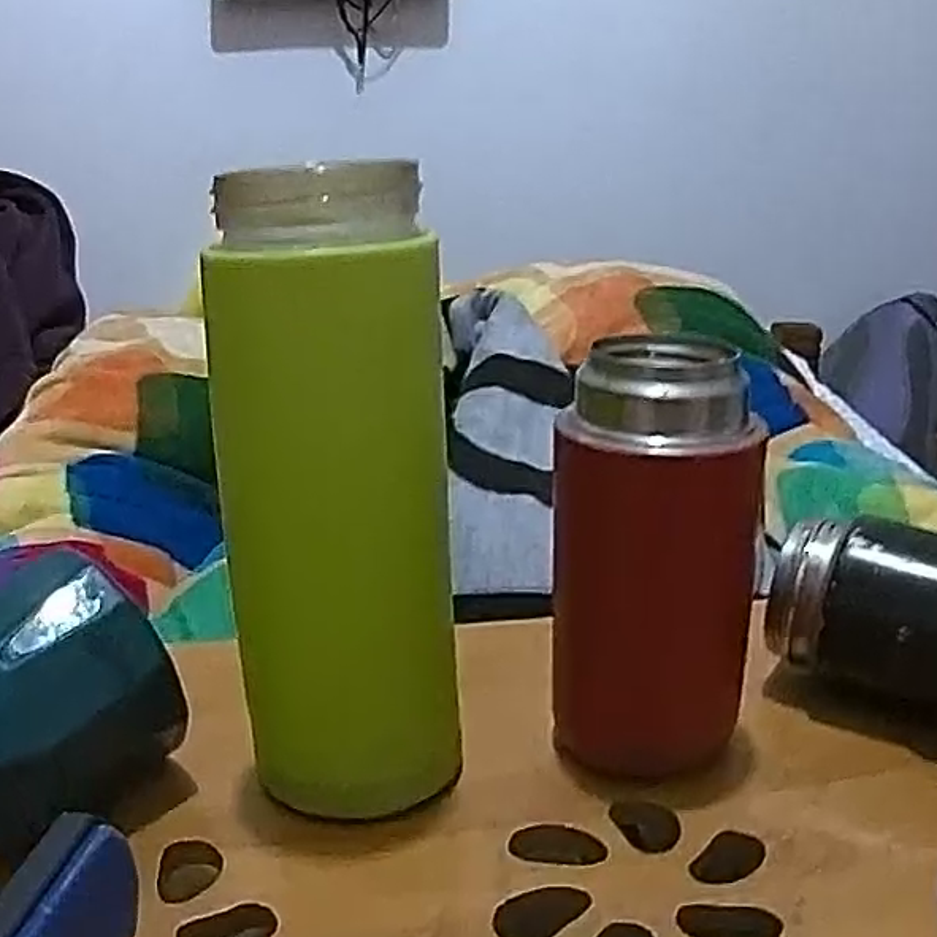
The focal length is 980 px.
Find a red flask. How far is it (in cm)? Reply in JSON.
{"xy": [661, 447], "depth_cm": 25.1}
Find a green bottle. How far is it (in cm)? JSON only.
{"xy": [317, 276], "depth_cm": 21.3}
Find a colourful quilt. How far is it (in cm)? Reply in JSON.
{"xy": [107, 462], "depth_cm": 71.9}
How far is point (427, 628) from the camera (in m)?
0.266
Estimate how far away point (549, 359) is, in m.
0.684
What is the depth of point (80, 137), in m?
1.500
